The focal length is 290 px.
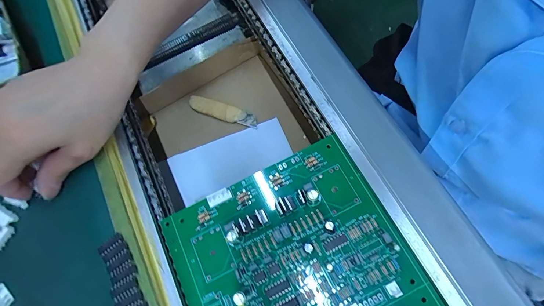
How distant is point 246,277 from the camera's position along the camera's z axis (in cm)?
21.8

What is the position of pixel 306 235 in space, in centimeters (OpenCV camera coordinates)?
(2.7, 6.4, 22.5)

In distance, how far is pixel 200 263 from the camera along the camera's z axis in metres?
0.22

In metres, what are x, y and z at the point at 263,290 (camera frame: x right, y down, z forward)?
(-0.006, 0.101, 0.214)

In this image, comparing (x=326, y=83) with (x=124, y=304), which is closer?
(x=124, y=304)

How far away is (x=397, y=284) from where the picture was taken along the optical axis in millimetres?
205

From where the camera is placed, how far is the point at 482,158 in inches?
8.64

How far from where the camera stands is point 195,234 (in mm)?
232

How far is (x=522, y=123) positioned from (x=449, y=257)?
10.2 centimetres

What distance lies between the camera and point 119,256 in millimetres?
212

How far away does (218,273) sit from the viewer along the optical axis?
0.22 metres

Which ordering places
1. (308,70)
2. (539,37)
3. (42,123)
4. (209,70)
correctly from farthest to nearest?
(209,70) > (308,70) > (42,123) > (539,37)

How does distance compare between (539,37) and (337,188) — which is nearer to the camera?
(539,37)

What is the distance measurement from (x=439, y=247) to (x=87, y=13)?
414mm

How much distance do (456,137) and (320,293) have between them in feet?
0.53

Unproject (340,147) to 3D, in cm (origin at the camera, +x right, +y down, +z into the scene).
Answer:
(5.8, -0.5, 24.6)

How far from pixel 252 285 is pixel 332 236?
0.230ft

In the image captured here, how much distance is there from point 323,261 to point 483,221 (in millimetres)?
196

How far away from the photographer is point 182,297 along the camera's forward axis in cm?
22.1

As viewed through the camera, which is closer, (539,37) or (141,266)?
(539,37)

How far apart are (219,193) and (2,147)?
0.15 m

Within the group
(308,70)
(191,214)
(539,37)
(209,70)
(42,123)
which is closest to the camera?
(539,37)

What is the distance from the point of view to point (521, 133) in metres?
0.19
